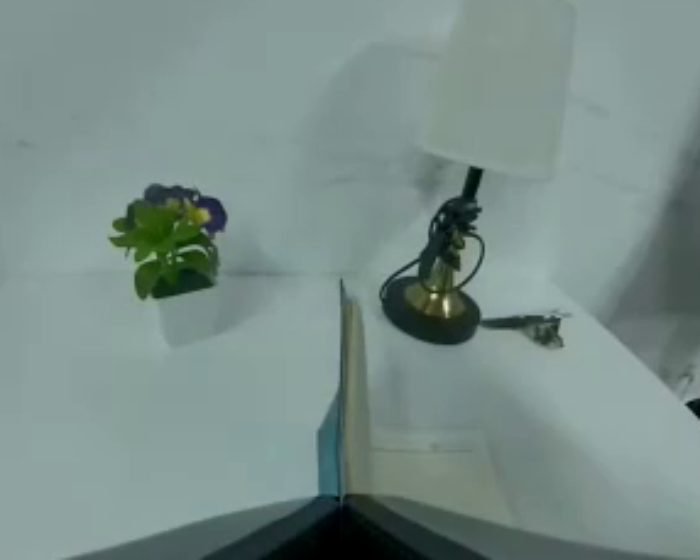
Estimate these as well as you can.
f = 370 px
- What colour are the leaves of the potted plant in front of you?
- Green
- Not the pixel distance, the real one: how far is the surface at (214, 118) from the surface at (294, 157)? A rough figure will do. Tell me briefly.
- ~4 inches
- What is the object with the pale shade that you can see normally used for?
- It is a lamp, used for lighting up a room or desk.
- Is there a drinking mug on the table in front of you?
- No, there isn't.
